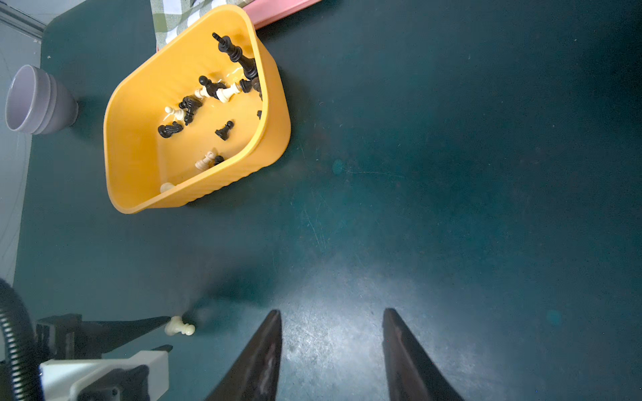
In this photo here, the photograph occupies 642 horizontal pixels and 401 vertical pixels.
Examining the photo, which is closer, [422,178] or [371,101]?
[422,178]

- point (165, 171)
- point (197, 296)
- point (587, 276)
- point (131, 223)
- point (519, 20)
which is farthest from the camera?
point (131, 223)

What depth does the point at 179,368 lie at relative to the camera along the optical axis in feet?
0.97

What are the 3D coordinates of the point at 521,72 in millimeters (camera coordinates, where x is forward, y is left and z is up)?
(197, -172, 102)

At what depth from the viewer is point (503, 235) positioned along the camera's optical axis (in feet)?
0.62

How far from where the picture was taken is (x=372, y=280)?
8.76 inches

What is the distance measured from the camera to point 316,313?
0.784 feet

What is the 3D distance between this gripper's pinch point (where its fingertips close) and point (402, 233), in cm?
14.4

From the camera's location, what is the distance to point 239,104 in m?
0.30

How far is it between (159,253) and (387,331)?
368 mm

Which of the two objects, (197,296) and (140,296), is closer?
(197,296)

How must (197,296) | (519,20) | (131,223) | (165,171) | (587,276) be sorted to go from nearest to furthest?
(587,276) < (519,20) < (197,296) < (165,171) < (131,223)

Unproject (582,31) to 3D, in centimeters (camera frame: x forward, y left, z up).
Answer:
(18.5, -21.3, 12.8)

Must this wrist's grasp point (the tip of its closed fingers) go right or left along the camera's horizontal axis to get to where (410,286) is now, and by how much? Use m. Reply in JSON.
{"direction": "right", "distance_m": 0.079}

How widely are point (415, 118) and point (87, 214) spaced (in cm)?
57.1

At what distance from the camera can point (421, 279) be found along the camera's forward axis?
0.680 feet

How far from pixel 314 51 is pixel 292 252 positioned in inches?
8.96

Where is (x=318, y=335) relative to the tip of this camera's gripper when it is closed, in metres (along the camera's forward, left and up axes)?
(0.140, 0.007, -0.085)

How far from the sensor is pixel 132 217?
14.45 inches

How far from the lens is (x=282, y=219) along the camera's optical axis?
10.51 inches

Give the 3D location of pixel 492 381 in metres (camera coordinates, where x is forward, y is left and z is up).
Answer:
(0.181, -0.134, -0.139)

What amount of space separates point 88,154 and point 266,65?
1.505ft

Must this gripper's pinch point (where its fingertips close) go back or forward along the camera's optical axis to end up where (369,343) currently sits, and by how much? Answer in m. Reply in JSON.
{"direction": "forward", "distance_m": 0.122}

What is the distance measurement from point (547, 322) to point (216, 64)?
420 mm

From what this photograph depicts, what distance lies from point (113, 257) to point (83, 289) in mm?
95

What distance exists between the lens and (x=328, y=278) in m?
0.24

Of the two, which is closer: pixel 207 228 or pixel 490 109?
pixel 490 109
